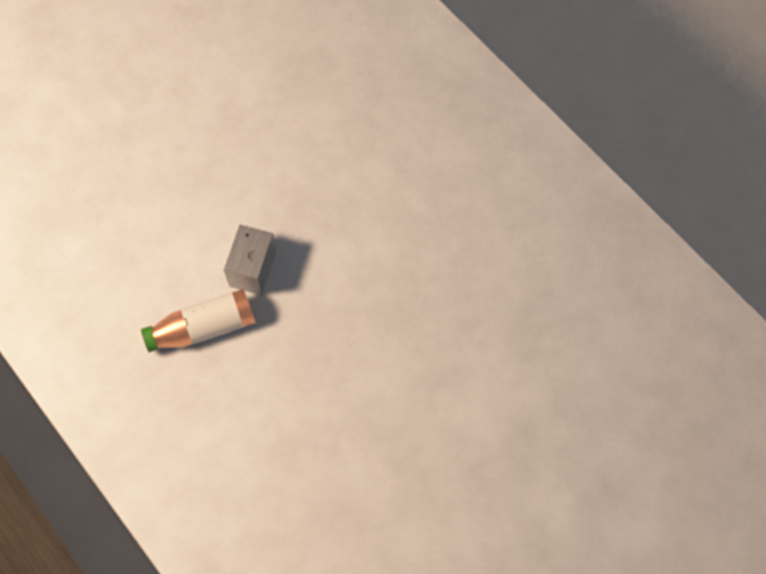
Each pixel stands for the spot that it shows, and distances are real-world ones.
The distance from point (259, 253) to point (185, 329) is 123 mm.
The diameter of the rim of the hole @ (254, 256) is 15 mm.
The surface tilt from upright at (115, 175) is 90 deg.
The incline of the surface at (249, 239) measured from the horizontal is 2 deg.
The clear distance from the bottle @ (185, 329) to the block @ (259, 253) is 5 mm.
